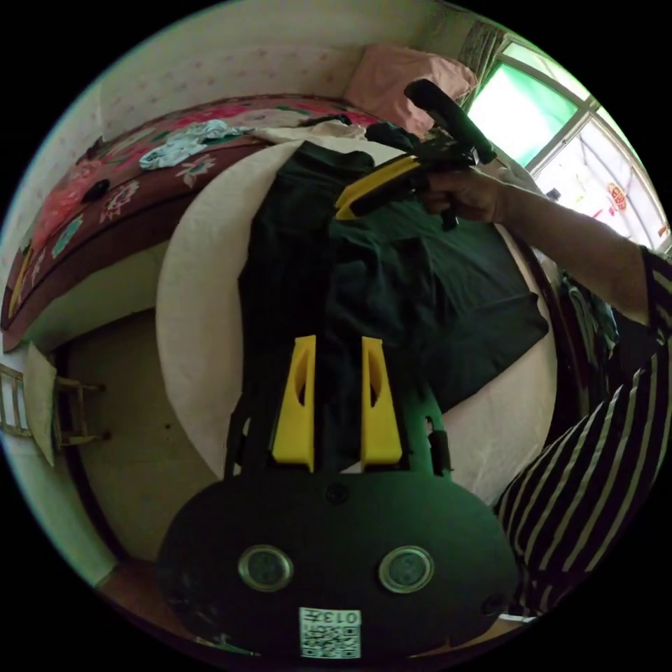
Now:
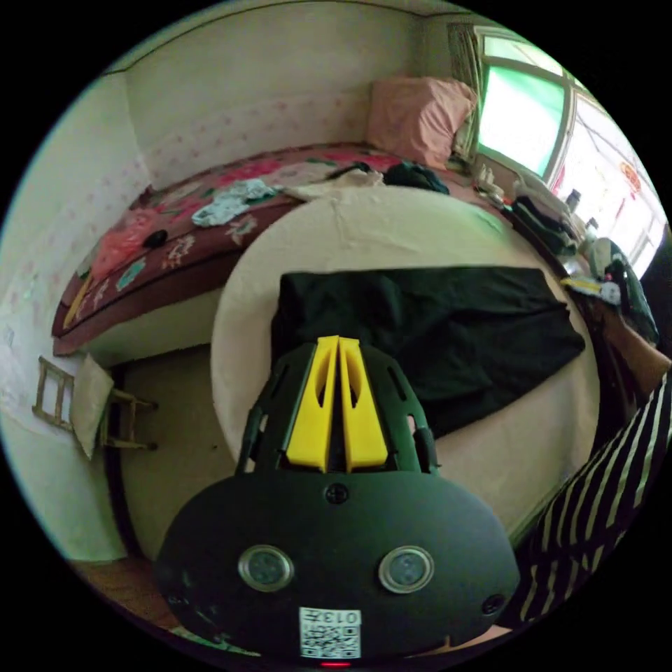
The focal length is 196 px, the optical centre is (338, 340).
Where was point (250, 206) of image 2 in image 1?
[208, 146]
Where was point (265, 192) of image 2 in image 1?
[228, 133]
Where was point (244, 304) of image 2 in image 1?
[198, 256]
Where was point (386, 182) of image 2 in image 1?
[368, 137]
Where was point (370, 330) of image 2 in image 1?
[361, 293]
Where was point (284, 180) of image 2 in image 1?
[250, 122]
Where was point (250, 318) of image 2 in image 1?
[206, 274]
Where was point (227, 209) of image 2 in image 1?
[180, 150]
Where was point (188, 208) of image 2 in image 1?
[137, 154]
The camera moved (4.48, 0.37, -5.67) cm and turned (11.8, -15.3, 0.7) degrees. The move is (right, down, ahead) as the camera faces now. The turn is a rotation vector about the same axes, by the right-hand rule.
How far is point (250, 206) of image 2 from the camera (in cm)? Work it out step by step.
Match in image 1: (208, 146)
Lens distortion: too large to triangulate
Depth by eye ≈ 63.0 cm
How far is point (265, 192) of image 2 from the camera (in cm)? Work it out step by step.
Match in image 1: (228, 133)
Lens distortion: too large to triangulate
Depth by eye ≈ 67.4 cm
